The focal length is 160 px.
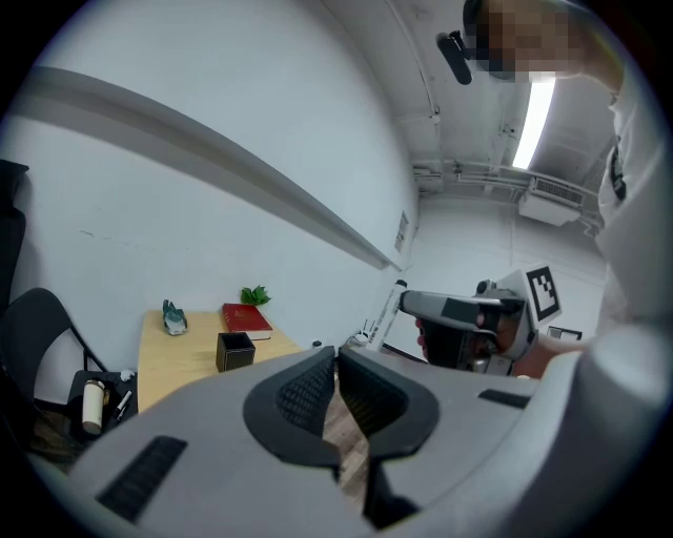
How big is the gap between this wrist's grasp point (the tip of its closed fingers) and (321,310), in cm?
134.6

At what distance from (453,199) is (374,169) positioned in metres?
2.25

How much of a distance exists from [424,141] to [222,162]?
251.3 centimetres

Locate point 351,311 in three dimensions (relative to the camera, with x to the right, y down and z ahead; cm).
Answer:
(17.1, 51.2, 186.5)

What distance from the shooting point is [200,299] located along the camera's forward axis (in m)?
0.63

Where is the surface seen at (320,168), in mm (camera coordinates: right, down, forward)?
(-101, -589, 835)

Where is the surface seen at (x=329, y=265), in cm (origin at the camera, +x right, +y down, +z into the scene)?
(-6.7, -3.2, 135.9)

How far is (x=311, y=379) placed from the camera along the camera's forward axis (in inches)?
3.04

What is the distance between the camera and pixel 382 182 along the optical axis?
4.812 ft

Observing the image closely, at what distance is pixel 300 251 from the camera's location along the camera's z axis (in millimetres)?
1073

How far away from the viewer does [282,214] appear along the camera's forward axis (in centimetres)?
89.9

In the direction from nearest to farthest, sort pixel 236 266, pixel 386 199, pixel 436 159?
pixel 236 266
pixel 386 199
pixel 436 159

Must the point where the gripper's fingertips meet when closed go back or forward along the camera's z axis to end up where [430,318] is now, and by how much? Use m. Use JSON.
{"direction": "forward", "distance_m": 0.036}

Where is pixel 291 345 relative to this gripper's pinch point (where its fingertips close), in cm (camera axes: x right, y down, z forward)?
(-22.4, 30.8, 58.5)

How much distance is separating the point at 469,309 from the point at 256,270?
0.94m

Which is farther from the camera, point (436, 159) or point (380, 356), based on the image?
point (436, 159)

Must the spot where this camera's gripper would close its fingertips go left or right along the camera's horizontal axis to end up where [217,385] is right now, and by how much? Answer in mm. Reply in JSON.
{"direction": "left", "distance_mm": 62}

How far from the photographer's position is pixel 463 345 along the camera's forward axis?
15.0cm

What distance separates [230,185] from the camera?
63.1 centimetres

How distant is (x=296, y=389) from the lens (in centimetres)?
6.6

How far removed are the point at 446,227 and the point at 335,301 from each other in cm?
243.1

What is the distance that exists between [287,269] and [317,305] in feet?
1.55

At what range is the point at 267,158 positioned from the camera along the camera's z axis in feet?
1.93

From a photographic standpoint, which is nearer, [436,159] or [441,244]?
[436,159]

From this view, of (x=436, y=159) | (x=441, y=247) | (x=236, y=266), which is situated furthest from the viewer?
(x=441, y=247)

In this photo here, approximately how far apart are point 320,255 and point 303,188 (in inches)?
22.21

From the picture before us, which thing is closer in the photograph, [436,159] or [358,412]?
[358,412]
